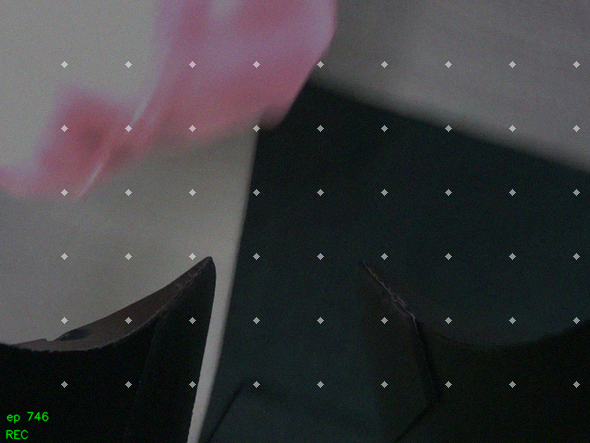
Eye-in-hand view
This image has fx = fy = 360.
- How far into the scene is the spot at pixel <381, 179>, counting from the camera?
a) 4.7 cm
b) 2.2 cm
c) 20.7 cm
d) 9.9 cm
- c
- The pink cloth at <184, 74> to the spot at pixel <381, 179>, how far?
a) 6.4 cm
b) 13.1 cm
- b
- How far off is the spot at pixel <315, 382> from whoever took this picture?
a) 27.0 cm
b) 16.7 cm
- a
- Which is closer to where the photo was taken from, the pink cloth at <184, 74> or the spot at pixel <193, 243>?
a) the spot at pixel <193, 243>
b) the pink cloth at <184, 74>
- b
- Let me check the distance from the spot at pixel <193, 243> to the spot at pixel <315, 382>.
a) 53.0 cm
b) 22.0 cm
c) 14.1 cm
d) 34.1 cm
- c
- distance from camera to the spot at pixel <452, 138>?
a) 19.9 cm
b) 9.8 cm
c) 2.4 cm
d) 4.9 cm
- a
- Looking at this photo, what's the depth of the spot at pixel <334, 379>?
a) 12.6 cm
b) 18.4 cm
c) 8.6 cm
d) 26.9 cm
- d
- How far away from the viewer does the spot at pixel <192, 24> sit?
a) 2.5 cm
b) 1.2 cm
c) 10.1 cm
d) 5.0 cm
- c
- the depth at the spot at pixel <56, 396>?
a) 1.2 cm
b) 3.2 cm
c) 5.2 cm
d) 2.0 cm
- c
